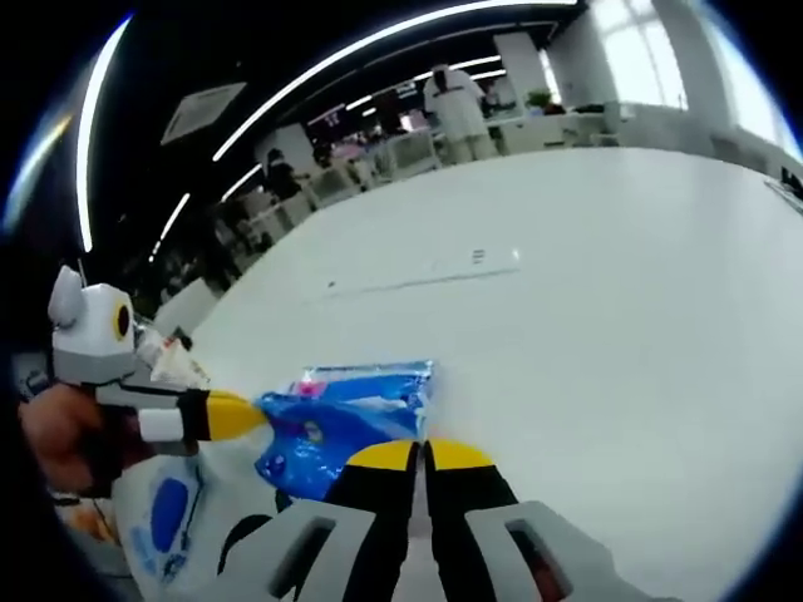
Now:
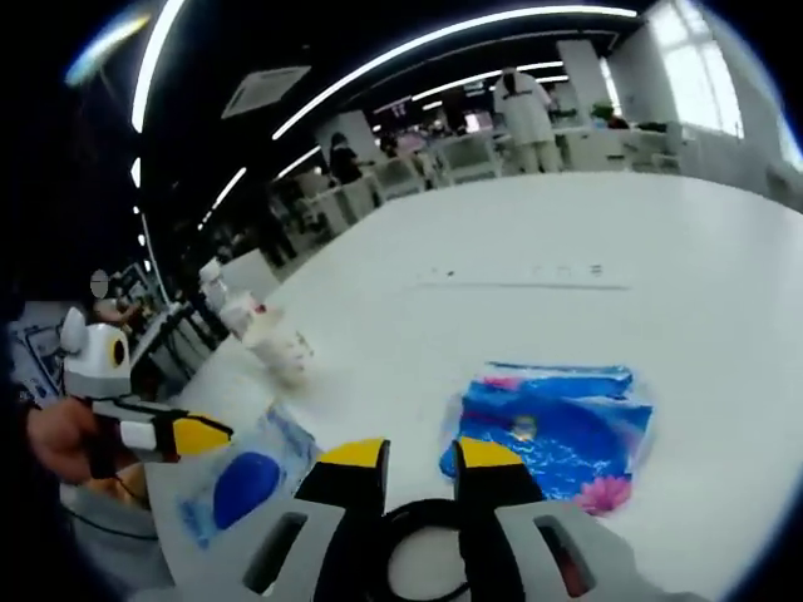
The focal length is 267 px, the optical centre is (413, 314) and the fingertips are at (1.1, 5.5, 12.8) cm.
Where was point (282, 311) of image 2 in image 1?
[192, 343]
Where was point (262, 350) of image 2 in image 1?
[162, 383]
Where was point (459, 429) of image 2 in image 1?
[274, 439]
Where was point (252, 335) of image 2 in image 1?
[158, 368]
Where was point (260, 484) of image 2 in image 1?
[177, 508]
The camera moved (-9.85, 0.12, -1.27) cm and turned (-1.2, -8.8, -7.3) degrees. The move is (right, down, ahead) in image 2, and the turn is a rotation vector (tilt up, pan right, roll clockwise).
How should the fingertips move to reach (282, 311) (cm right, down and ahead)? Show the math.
Same point in image 1: (192, 343)
Lens distortion: too large to triangulate
Estimated depth ≈ 28.1 cm
Right of the camera ≈ -15.0 cm
Down from the camera ≈ -0.4 cm
Offset = (right, down, depth) − fingertips = (-15.0, -0.4, 28.1) − (1.1, 5.5, 12.8) = (-16.1, -5.9, 15.3) cm
Between the fingers? no
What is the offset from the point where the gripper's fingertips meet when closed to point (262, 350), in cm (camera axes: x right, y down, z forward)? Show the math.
Same point in image 1: (162, 383)
Lens distortion: too large to triangulate
Estimated depth ≈ 25.0 cm
Right of the camera ≈ -16.1 cm
Down from the camera ≈ 3.8 cm
Offset = (right, down, depth) − fingertips = (-16.1, 3.8, 25.0) − (1.1, 5.5, 12.8) = (-17.2, -1.7, 12.2) cm
Between the fingers? no
